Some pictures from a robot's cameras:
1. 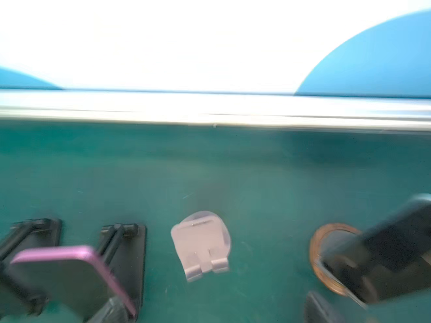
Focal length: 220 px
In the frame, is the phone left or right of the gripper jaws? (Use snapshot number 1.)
Right
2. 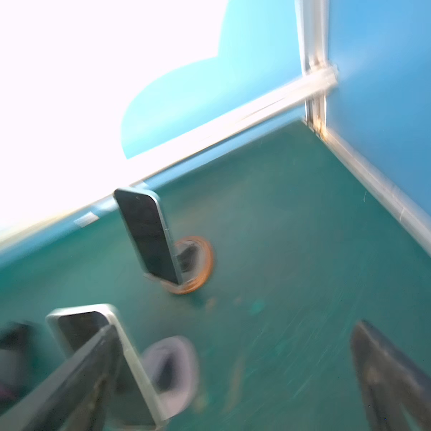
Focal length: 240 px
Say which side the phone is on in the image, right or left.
Left
